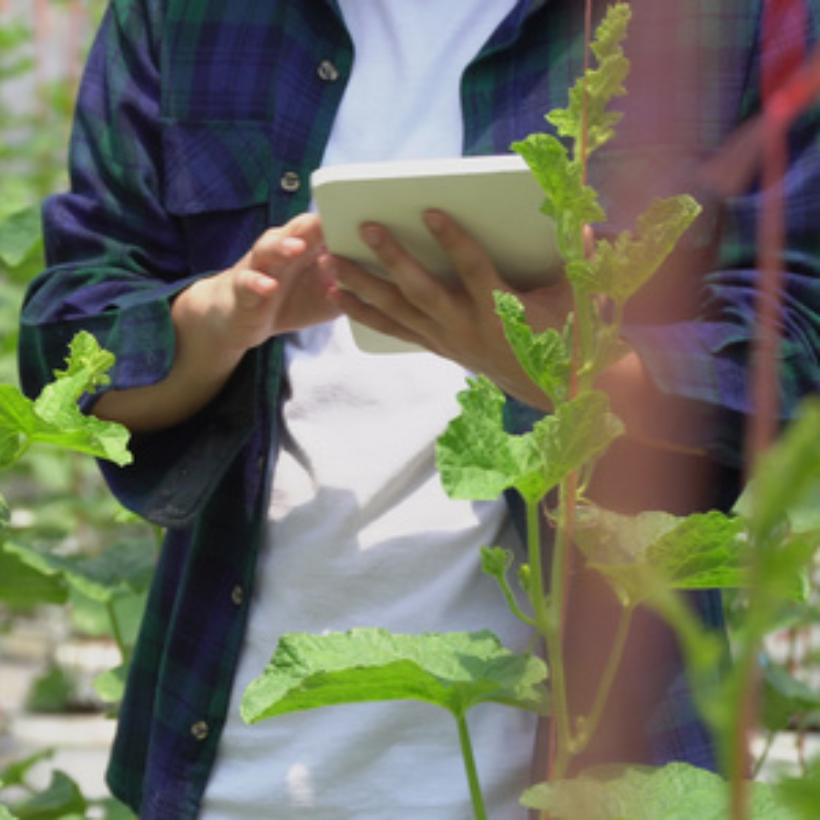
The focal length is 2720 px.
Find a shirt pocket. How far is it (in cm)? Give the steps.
Position in the image: (217, 187)
Edges: (211, 121), (217, 269)
Span in the image = √((217 − 211)² + (269 − 121)²) = 148 px
Real span ≈ 11.4 cm
Depth = focal length × real span ÷ span in the image = 2720 × 11.4 ÷ 148 = 209.5 cm
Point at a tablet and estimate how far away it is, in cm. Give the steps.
Position in the image: (452, 192)
Edges: (315, 206), (553, 225)
Span in the image = √((553 − 315)² + (225 − 206)²) = 239 px
Real span ≈ 15.4 cm
Depth = focal length × real span ÷ span in the image = 2720 × 15.4 ÷ 239 = 175.3 cm
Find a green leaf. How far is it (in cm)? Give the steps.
Position in the image: (394, 673)
Edges: (250, 684), (545, 671)
Span in the image = √((545 − 250)² + (684 − 671)²) = 295 px
Real span ≈ 18.2 cm
Depth = focal length × real span ÷ span in the image = 2720 × 18.2 ÷ 295 = 167.8 cm
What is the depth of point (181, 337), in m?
1.994
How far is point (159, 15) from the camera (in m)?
2.141
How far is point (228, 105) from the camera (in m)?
2.101
